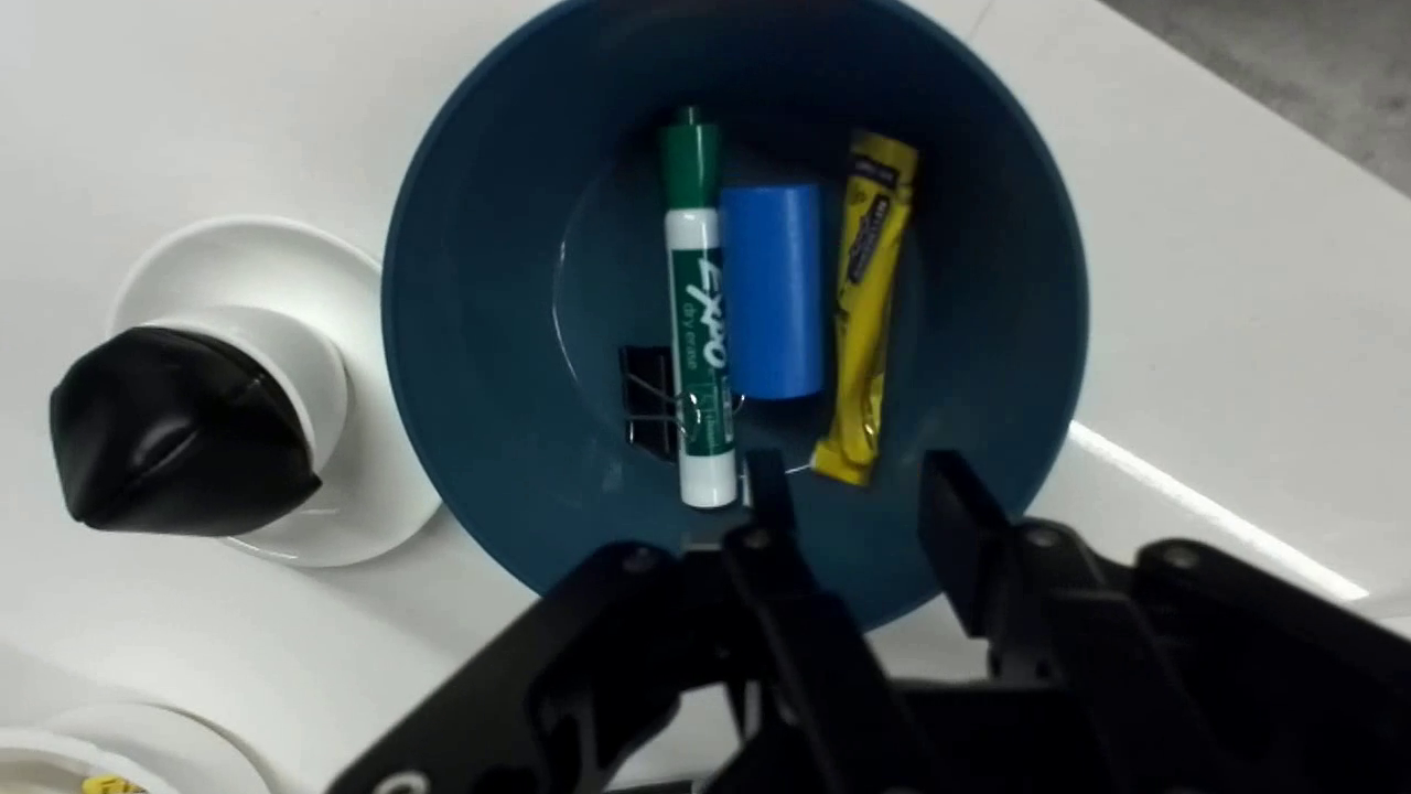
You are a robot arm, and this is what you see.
> To shrink the gap between the snack bar and the black binder clip, which way in the picture should the snack bar be slid, right or left?
Left
> Working right-to-left across the frame, which of the snack bar and the black binder clip gets handled last, the snack bar or the black binder clip?
The black binder clip
